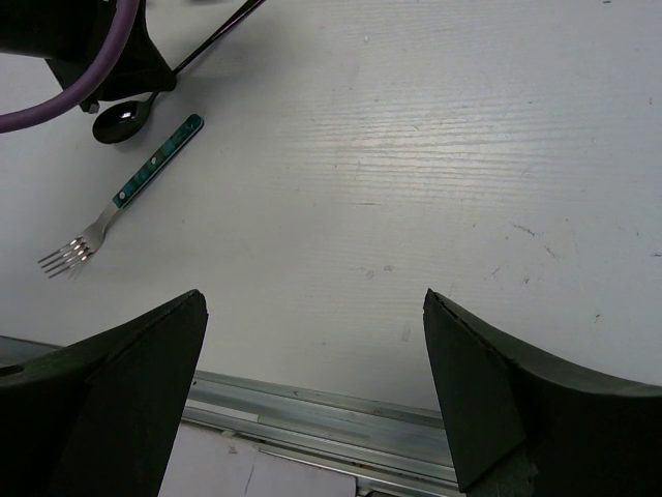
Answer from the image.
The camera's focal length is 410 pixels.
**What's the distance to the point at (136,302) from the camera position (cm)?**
38.4 cm

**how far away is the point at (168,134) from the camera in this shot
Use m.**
0.369 m

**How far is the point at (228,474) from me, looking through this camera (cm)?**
35.4 cm

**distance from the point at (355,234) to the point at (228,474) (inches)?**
9.4 in

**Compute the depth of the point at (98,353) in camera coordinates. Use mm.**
86 mm

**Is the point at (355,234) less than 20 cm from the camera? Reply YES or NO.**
NO

